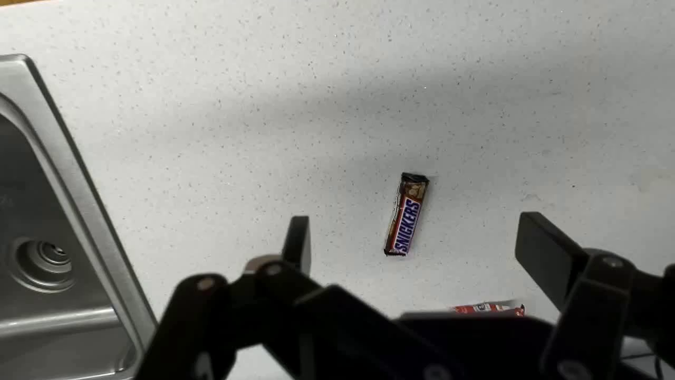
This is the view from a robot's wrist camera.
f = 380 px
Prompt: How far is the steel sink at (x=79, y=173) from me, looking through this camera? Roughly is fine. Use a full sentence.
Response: The steel sink at (x=79, y=173) lies at roughly 0.44 m from the camera.

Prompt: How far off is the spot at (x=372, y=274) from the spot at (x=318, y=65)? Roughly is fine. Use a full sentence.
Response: Between the spot at (x=318, y=65) and the spot at (x=372, y=274), the distance is 0.29 m.

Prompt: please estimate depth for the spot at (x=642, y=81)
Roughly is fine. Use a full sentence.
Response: The camera is separated from the spot at (x=642, y=81) by 0.44 m.

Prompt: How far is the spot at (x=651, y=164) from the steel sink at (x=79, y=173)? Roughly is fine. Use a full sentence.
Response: The spot at (x=651, y=164) and the steel sink at (x=79, y=173) sit about 0.69 m from each other.

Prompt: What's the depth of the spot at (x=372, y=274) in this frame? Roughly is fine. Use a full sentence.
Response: The spot at (x=372, y=274) has a depth from the camera of 0.53 m.

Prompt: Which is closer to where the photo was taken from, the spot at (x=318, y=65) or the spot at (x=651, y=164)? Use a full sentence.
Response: Comparing the spot at (x=318, y=65) with the spot at (x=651, y=164), the nearer to the camera is the spot at (x=318, y=65).

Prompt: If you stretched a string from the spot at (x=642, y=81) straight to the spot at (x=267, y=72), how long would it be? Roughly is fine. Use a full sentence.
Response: Measured in 3D, the distance from the spot at (x=642, y=81) to the spot at (x=267, y=72) is 0.42 m.

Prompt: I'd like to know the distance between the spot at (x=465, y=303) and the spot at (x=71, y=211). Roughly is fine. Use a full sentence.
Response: The actual distance between the spot at (x=465, y=303) and the spot at (x=71, y=211) is close to 0.53 m.

